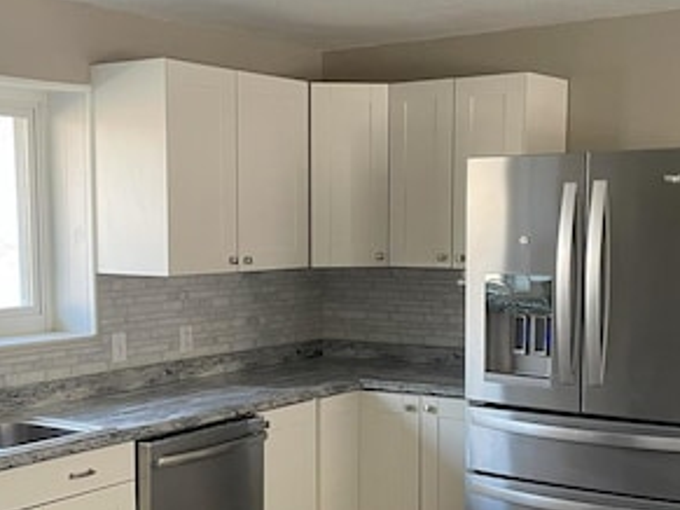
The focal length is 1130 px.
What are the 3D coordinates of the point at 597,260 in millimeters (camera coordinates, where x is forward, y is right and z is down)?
(3662, 822, 22)

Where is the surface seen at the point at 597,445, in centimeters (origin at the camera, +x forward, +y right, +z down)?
(372, 85, 63)

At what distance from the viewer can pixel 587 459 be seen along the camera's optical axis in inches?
147

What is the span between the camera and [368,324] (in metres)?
5.24

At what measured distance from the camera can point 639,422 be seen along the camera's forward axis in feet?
12.1

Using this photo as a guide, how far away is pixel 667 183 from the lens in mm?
3592

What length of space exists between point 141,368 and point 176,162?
0.86 meters

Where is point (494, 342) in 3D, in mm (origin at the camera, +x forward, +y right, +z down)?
(3942, 536, 306)

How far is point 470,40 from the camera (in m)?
4.91

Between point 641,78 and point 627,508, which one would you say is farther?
point 641,78

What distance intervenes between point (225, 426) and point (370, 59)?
207 centimetres

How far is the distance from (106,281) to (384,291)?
1.42m

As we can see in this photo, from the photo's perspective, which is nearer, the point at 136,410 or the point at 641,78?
the point at 136,410

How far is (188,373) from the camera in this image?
4.60m

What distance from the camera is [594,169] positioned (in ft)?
12.2

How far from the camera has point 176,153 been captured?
13.3ft

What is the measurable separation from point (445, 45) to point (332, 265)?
1084 millimetres

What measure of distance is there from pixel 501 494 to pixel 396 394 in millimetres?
661

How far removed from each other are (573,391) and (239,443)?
1.14m

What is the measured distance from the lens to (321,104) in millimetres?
4733

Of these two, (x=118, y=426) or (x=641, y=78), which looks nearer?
(x=118, y=426)
